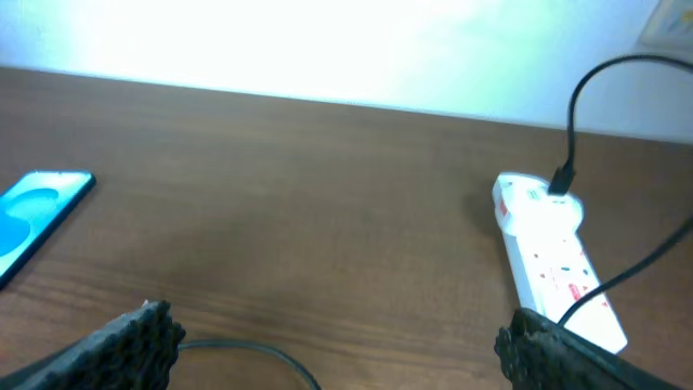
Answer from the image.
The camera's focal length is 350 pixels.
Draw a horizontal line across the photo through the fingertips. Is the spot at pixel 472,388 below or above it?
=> The spot at pixel 472,388 appears below the fingertips in the photo.
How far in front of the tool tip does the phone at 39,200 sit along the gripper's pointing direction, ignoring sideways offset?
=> Ignoring sideways offset, the phone at 39,200 is ahead of the fingertips along the gripper's pointing direction by 24.4 centimeters.
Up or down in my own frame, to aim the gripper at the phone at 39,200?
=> In the gripper's frame, pointing straight at the phone at 39,200 requires the gripper to move down.
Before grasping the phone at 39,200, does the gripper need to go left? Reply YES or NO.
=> YES.
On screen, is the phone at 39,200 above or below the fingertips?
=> The phone at 39,200 appears above the fingertips in the image.
